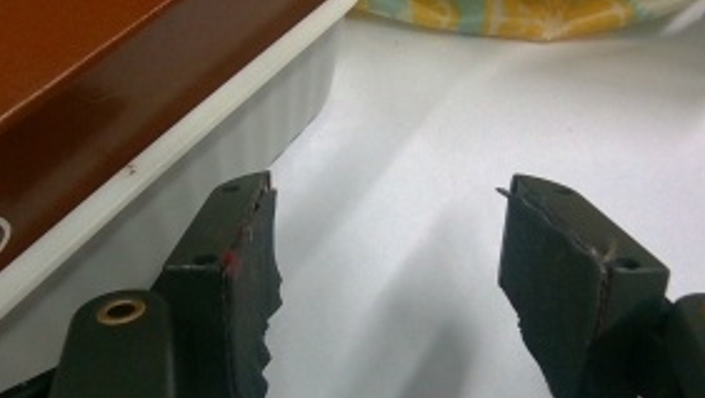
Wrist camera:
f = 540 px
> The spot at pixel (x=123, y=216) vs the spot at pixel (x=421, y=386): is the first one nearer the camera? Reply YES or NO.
YES
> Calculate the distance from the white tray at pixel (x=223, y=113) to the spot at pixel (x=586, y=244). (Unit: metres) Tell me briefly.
About 0.061 metres.
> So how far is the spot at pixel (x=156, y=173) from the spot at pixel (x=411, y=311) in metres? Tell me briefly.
0.063 metres
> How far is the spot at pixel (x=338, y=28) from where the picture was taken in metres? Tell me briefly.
0.127 metres from the camera.
